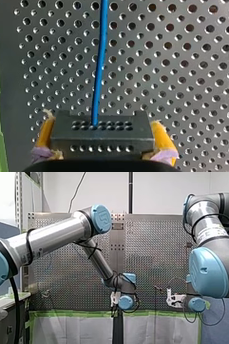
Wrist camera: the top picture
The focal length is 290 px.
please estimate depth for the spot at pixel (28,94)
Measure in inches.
14.5
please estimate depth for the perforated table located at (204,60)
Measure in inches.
12.5
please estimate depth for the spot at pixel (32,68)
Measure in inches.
13.9
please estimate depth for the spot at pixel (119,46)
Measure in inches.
12.8
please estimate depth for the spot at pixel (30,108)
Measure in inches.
14.9
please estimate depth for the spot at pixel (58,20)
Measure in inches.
12.6
